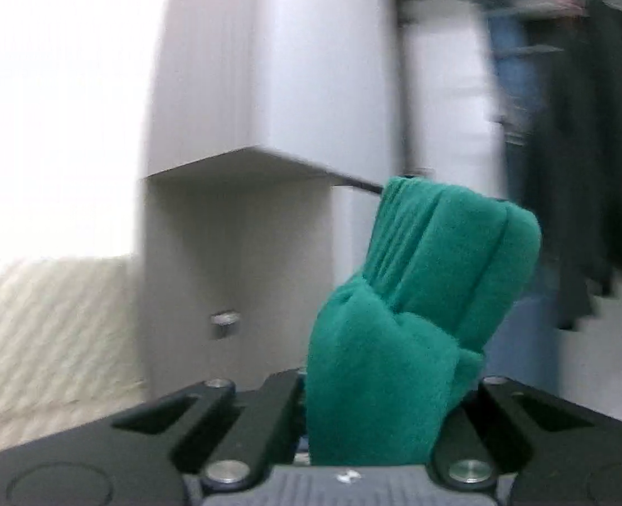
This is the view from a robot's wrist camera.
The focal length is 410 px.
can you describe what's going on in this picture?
a black gripper is holding up a piece of soft green fabric in a room. behind it there's a pale cabinet with an open nook, and a cream quilted surface sits off to the left. some dark and blue clothes seem to be hanging on the right, though the background is blurry.
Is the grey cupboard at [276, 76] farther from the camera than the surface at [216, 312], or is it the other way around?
surface at [216, 312]
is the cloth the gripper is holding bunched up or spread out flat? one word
bunched
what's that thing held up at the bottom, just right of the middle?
a bundle of green fabric
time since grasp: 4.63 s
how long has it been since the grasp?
it's been 4.63 seconds since the grasp.
